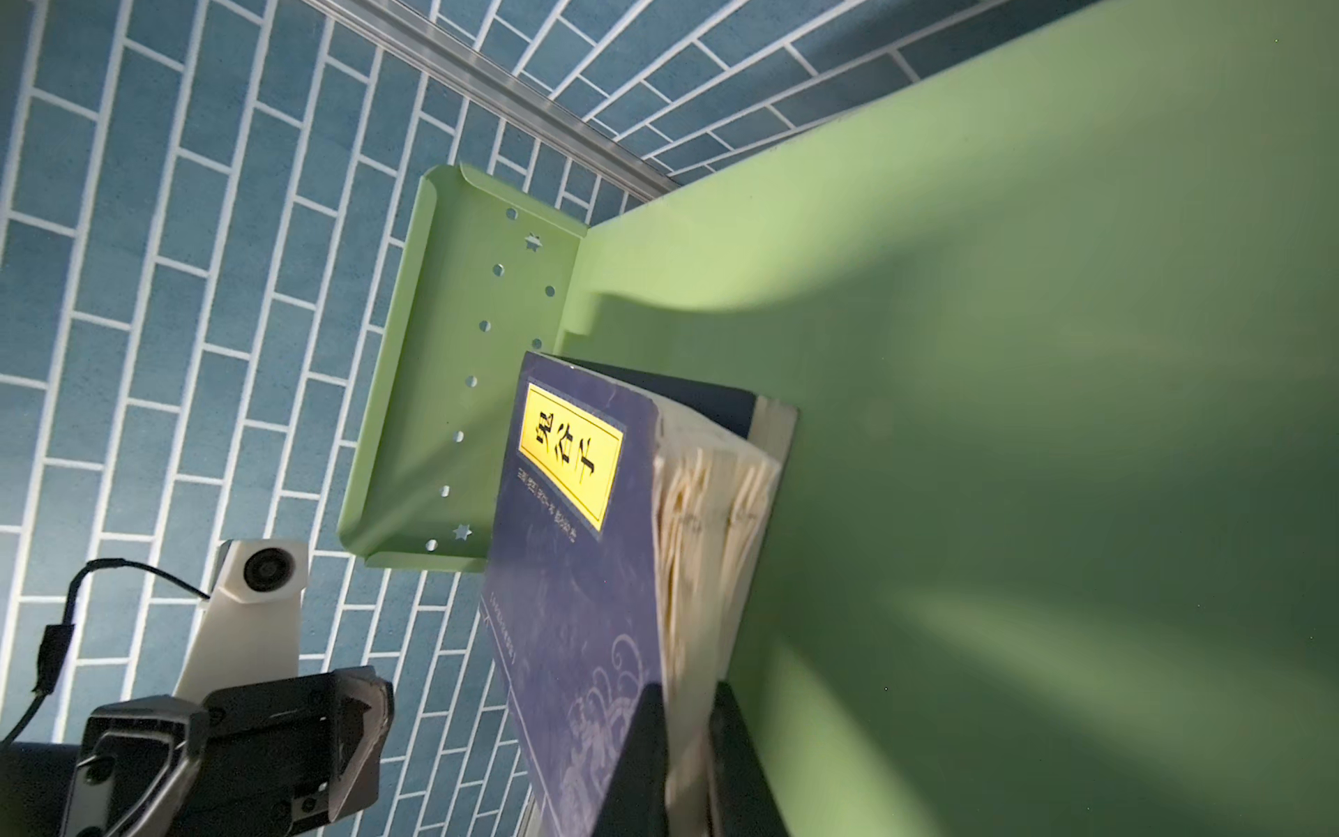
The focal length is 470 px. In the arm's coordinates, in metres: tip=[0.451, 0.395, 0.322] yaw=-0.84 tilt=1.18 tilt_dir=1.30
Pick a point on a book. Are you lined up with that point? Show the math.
Book: at (639, 486)
Going straight down, the gripper lands at: (775, 701)
Offset right in the picture ≈ -0.002 m
Offset up in the picture ≈ 0.042 m
Picture right, in the arm's axes = (cos(yaw), sin(yaw)) = (cos(-0.84), sin(-0.84)) = (0.667, -0.745)
Picture up, in the arm's axes = (-sin(yaw), cos(yaw)) = (0.745, 0.667)
Move = offset right × picture right + offset up × picture up = -0.002 × (0.667, -0.745) + 0.042 × (0.745, 0.667) = (0.030, 0.030) m
Goal = tip + move = (0.451, 0.395) + (0.030, 0.030) = (0.481, 0.425) m
Length of the move = √(0.030² + 0.030²) = 0.042 m
Lined up (within 0.02 m)? 0.042 ≥ 0.02, so no
